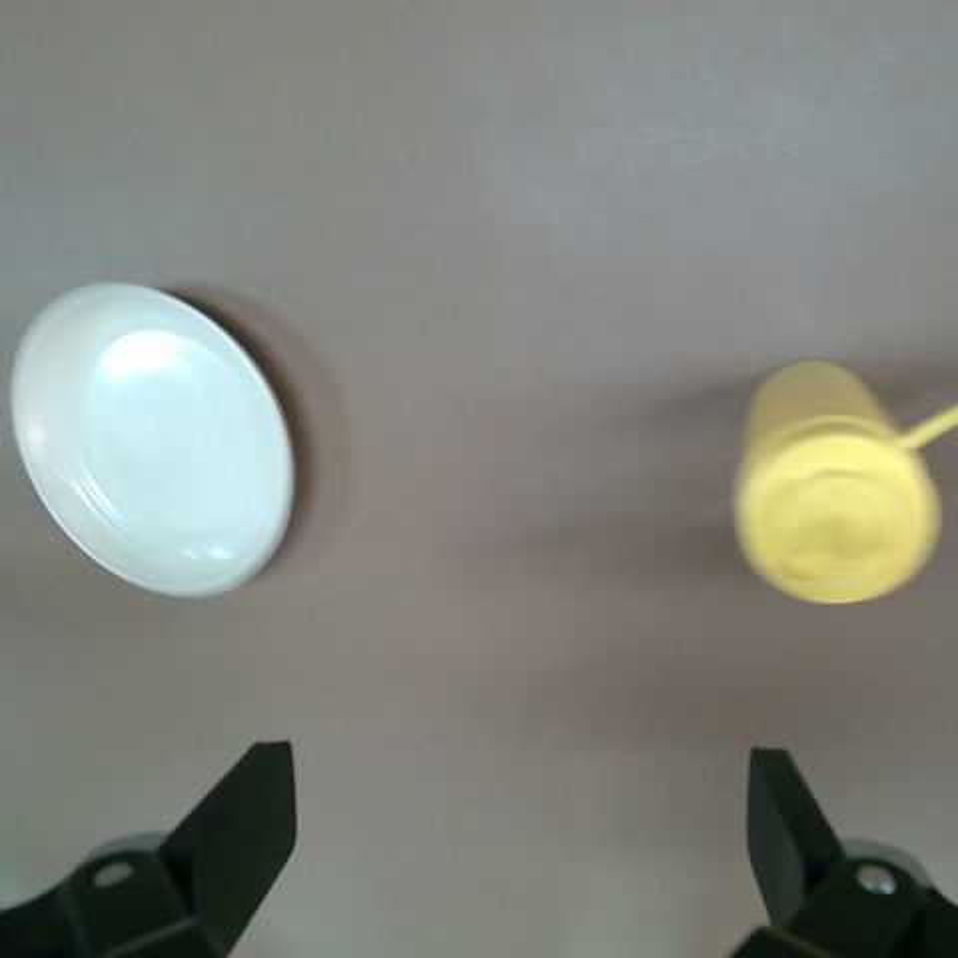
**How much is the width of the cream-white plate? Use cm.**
approximately 20.7 centimetres

